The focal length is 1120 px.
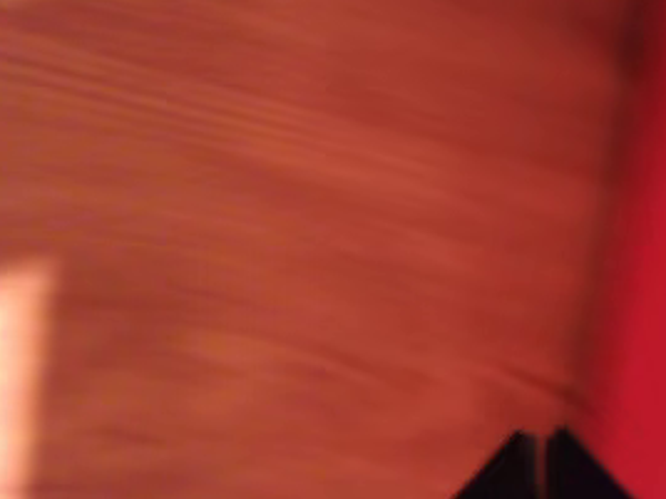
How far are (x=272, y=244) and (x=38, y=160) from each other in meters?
0.054

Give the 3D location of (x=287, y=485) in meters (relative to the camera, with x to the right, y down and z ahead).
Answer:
(-0.010, 0.052, 0.255)

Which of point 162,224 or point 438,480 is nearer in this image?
point 162,224

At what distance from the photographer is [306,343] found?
0.251 m

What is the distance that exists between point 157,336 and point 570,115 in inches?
5.25

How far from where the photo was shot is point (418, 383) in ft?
0.913

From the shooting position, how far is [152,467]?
23.1 cm

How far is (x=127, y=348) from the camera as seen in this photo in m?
0.222

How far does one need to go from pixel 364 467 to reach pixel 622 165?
0.119 m

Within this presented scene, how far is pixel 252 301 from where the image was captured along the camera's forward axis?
239mm

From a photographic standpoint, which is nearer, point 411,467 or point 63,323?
point 63,323

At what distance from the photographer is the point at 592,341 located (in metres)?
0.326

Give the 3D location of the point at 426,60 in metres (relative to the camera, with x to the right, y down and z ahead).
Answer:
(0.021, -0.044, 0.260)

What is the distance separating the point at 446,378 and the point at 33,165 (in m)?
0.124

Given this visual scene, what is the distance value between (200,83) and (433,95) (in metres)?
0.064

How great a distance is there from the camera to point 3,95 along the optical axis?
19.7 cm

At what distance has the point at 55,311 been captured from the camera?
0.693 feet

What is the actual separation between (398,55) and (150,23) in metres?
0.063

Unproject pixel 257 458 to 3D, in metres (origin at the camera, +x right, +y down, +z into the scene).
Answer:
(-0.016, 0.045, 0.248)

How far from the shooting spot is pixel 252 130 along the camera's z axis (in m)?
0.231
